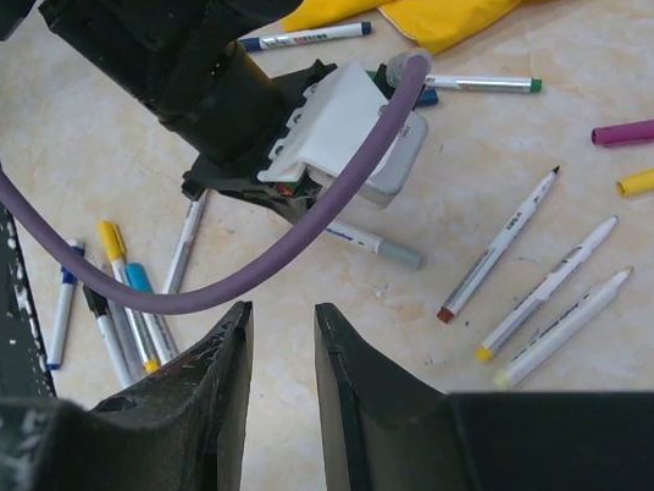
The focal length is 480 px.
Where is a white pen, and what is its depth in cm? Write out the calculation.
Location: (578, 255)
Opposite edges: (478, 358), (616, 217)
Size in pixels = sqrt((616 - 478)^2 + (358 - 217)^2) = 197 px
True size: about 12.9 cm
Depth = focal length * true size / size in pixels = 480 * 12.9 / 197 = 31.4 cm
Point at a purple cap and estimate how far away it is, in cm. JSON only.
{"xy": [641, 132], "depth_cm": 31.7}
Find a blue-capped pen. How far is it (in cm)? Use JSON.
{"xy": [55, 356], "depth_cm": 38.6}
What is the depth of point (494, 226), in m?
0.333
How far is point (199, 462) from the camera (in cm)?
6.7
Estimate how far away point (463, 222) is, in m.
0.340
